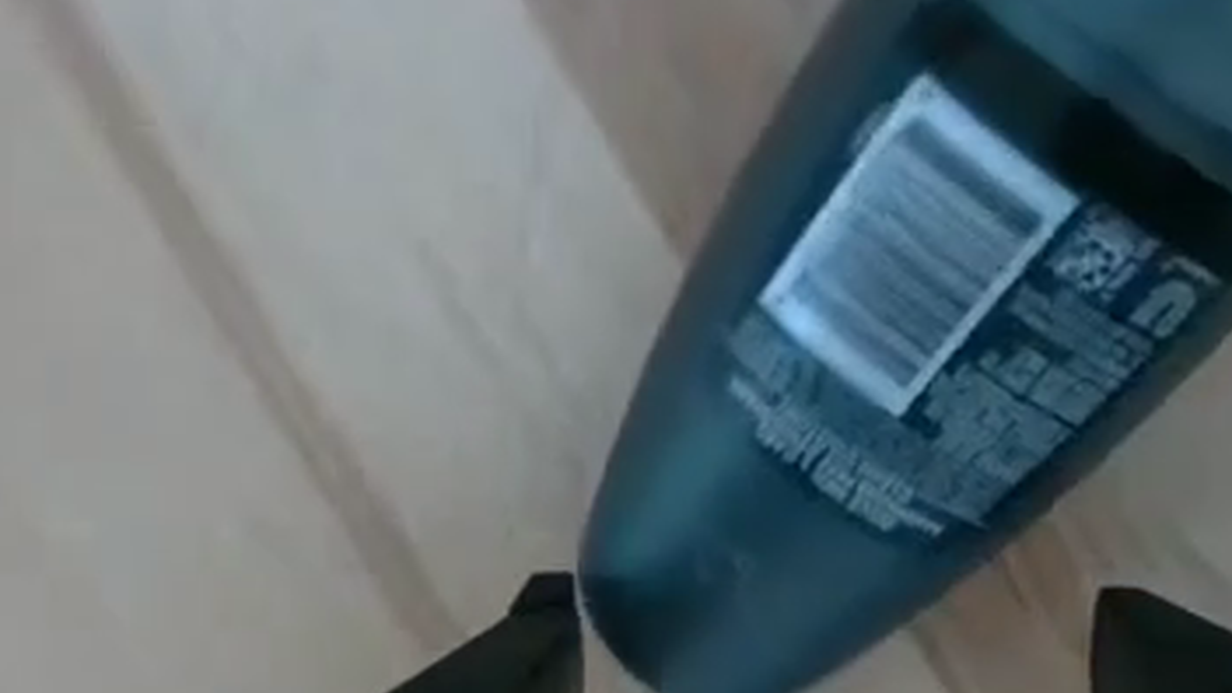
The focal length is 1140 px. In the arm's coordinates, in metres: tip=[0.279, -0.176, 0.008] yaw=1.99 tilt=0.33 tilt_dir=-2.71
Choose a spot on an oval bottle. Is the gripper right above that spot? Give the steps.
Oval bottle: at (999, 250)
Where the gripper would land: (832, 628)
Error right in the image ≈ 0.013 m
Error up in the image ≈ 0.034 m
Image right, in the arm's axes = (cos(yaw), sin(yaw)) = (cos(1.99), sin(1.99)) = (-0.407, 0.913)
Image up, in the arm's axes = (-sin(yaw), cos(yaw)) = (-0.913, -0.407)
Move = error right × image right + error up × image up = 0.013 × (-0.407, 0.913) + 0.034 × (-0.913, -0.407) = (-0.036, -0.002) m
Target = tip + move = (0.279, -0.176) + (-0.036, -0.002) = (0.243, -0.178) m
Length of the move = √((-0.036)² + (-0.002)²) = 0.036 m
Lined up (within 0.02 m)? 0.036 ≥ 0.02, so no
